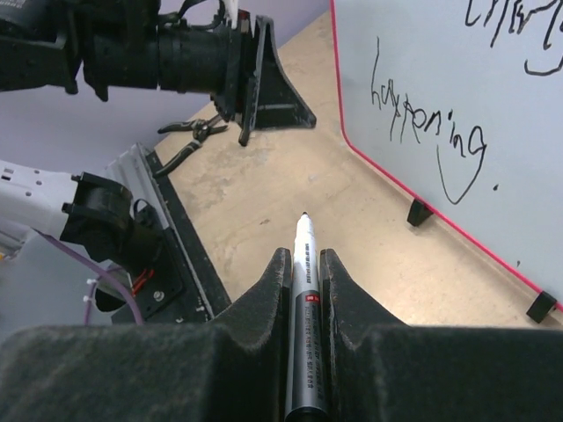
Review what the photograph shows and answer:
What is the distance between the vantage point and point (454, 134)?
0.319m

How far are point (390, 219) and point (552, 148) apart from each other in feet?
0.689

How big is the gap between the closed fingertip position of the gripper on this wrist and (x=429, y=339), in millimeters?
115

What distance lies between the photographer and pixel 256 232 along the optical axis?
0.521m

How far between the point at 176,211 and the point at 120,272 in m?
0.123

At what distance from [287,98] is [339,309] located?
1.048 feet

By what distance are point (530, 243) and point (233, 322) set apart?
0.296 metres

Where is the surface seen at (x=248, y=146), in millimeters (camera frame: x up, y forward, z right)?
(105, 627, -52)

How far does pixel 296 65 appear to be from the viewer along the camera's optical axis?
2.276 feet

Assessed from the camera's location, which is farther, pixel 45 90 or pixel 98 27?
pixel 45 90

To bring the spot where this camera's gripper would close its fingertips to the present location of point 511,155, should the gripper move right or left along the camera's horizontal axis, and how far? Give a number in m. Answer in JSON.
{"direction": "right", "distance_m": 0.163}

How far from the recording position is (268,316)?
0.090 metres

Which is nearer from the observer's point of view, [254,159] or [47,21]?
[47,21]

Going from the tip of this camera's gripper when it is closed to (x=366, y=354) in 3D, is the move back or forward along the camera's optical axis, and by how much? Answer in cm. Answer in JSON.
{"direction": "back", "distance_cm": 10.6}

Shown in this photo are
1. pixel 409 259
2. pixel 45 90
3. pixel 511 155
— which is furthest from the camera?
pixel 45 90

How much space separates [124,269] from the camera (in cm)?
54.7

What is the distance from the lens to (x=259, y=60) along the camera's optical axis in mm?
342

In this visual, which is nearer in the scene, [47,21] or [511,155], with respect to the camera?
[511,155]

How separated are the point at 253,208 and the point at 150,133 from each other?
1.150ft

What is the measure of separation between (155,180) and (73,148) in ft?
0.589

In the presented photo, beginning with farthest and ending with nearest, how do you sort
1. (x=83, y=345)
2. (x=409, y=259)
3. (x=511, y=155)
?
1. (x=409, y=259)
2. (x=511, y=155)
3. (x=83, y=345)

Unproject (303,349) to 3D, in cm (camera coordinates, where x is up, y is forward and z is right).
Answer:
(-3.4, 9.4, 0.6)

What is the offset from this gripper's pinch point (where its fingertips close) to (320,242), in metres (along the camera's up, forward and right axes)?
(-0.010, 0.317, 0.039)

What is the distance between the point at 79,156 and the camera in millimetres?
750

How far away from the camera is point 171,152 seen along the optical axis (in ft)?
2.364

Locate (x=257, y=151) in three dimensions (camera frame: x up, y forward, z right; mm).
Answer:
(94, 611, -37)

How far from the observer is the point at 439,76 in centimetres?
30.6
